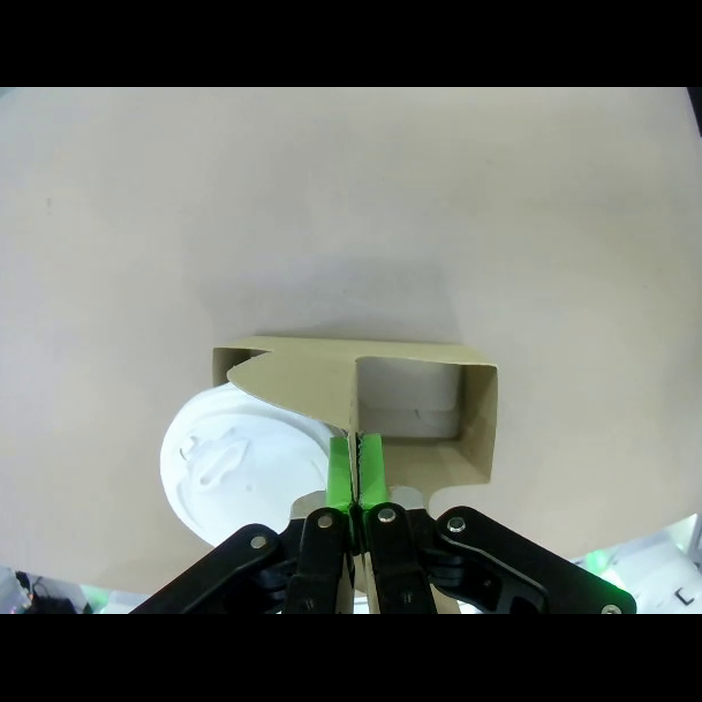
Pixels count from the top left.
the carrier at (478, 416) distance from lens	12.6 inches
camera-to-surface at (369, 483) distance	4.8 inches
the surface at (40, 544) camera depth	14.8 inches
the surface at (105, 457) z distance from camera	14.0 inches
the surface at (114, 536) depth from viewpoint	14.6 inches
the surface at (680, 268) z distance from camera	12.9 inches
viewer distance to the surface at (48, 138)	12.1 inches
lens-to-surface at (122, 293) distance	13.1 inches
